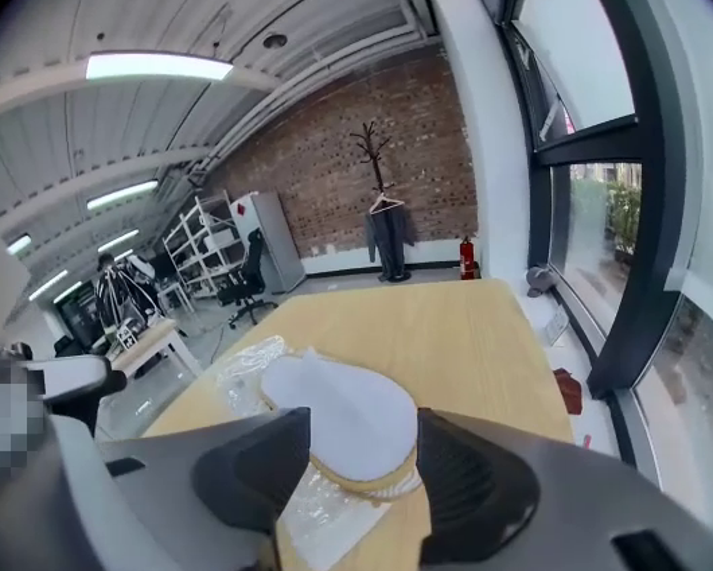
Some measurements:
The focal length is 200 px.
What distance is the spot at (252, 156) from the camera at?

approximately 2.88 meters

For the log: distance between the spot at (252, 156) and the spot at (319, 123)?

approximately 1.34 meters

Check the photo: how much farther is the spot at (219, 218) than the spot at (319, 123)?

approximately 1.39 meters

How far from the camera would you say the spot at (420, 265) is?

approximately 2.51 meters

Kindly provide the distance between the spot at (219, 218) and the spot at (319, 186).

approximately 2.46 meters

